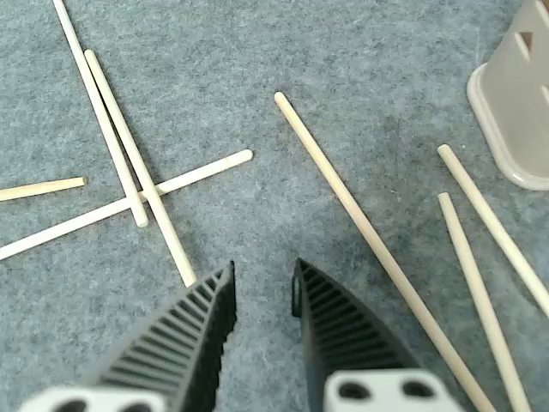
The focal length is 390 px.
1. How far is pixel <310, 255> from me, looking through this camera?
roughly 17.5 cm
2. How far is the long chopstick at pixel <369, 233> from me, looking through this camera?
roughly 17.1 cm
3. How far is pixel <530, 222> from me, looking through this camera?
roughly 16.9 cm
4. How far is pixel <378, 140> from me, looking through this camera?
roughly 18.9 cm
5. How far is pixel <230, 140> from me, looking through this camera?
roughly 19.8 cm
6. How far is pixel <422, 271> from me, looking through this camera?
roughly 16.8 cm
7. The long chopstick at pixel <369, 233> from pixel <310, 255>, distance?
roughly 2.8 cm
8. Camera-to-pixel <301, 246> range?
roughly 17.6 cm
